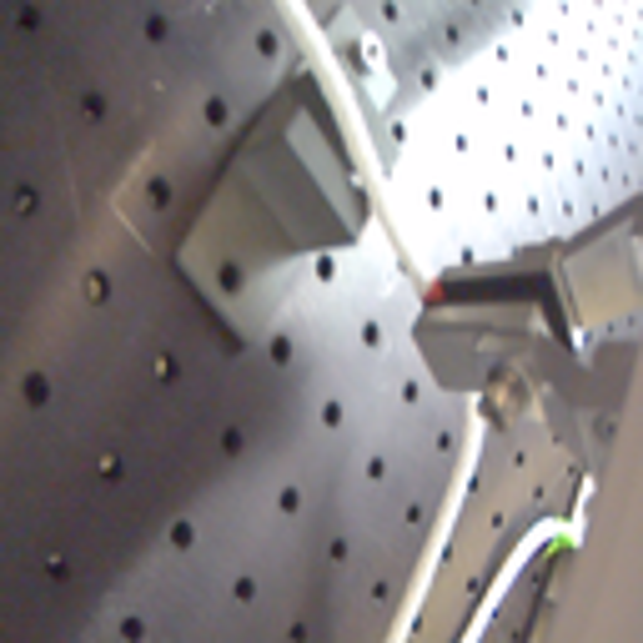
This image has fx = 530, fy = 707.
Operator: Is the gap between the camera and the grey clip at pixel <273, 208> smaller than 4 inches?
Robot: no
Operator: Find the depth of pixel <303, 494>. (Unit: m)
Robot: The camera is 0.162 meters from pixel <303, 494>.
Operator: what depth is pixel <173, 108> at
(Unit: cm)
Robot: Approximately 13.5 centimeters.
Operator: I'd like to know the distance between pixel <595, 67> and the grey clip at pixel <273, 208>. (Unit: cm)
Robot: They're about 24.1 centimeters apart.
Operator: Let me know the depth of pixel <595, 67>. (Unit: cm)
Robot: Approximately 28.0 centimeters.
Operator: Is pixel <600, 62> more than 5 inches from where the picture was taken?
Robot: yes
